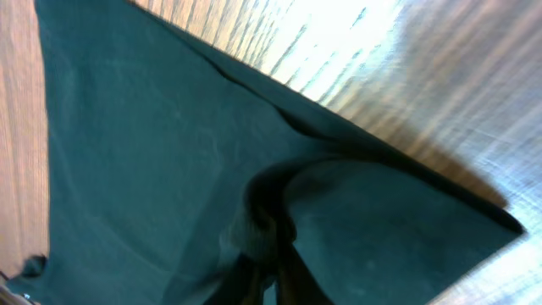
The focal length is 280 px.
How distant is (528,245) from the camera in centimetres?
11.9

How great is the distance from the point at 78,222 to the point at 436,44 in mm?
337

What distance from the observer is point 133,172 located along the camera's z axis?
0.215 meters

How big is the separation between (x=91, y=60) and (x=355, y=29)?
0.578 ft

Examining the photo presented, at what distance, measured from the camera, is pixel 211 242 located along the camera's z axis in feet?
0.658

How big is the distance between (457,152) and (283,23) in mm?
97

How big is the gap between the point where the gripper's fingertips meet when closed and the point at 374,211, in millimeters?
70

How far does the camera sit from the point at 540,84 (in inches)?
3.88

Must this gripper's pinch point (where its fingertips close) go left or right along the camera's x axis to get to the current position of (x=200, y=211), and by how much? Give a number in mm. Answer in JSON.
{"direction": "left", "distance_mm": 48}

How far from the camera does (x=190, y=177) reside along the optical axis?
0.616 ft

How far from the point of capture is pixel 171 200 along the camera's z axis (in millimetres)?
205

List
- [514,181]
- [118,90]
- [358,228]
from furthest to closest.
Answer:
1. [118,90]
2. [358,228]
3. [514,181]

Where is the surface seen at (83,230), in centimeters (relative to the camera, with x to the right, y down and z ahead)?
(-19.4, 8.3, 28.5)

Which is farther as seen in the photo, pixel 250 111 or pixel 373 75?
pixel 250 111

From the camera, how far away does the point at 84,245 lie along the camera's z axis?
297 millimetres

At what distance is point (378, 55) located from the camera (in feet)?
0.384

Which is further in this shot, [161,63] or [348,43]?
[161,63]

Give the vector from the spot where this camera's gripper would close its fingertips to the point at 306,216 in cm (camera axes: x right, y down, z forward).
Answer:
(2.2, 0.3, 6.5)

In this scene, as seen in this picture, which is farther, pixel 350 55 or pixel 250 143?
pixel 250 143

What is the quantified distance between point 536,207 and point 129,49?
22.4cm

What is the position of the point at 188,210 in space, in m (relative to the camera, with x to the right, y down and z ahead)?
(-0.058, 0.043, 0.200)

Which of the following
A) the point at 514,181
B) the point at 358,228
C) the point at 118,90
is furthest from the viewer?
the point at 118,90

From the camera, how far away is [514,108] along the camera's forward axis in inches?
4.10

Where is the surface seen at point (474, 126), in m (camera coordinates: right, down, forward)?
(0.084, -0.010, 0.112)

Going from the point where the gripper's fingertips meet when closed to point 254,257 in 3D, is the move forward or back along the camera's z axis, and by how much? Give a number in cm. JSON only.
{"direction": "back", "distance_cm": 1.8}

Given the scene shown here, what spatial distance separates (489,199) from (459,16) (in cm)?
7.8
